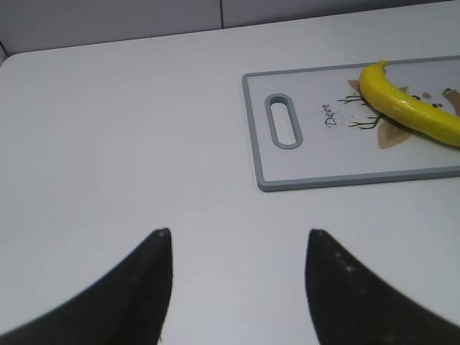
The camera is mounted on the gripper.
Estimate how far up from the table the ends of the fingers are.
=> 23.3 cm.
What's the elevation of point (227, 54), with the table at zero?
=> 0.0 cm.
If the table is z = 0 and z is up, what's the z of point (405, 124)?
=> 1.7 cm.
